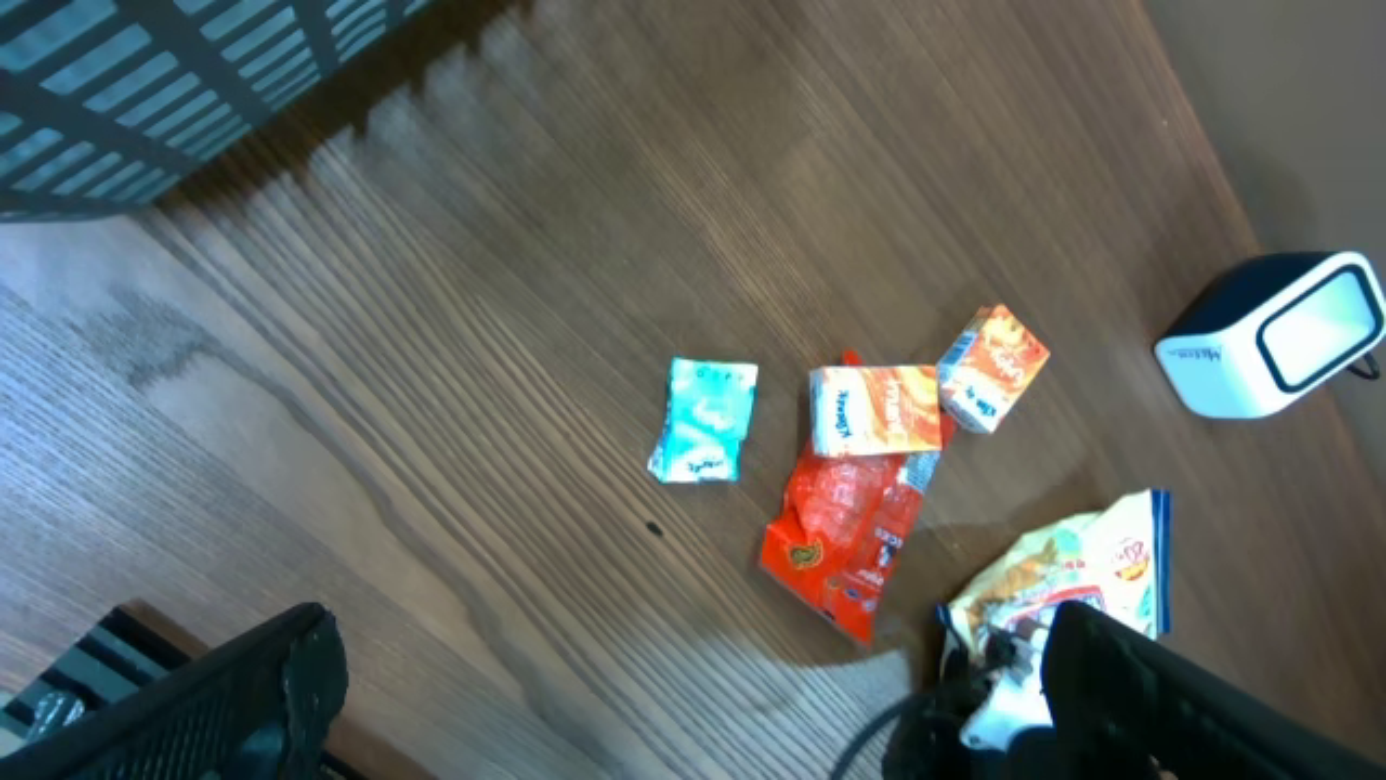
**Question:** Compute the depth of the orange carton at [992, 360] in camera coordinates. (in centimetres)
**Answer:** The camera is separated from the orange carton at [992, 360] by 47 centimetres.

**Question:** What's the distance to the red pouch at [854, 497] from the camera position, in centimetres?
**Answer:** The red pouch at [854, 497] sits 43 centimetres from the camera.

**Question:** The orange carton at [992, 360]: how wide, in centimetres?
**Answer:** The width of the orange carton at [992, 360] is 7 centimetres.

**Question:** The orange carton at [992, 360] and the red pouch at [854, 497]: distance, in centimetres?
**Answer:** Straight-line distance, the orange carton at [992, 360] to the red pouch at [854, 497]: 14 centimetres.

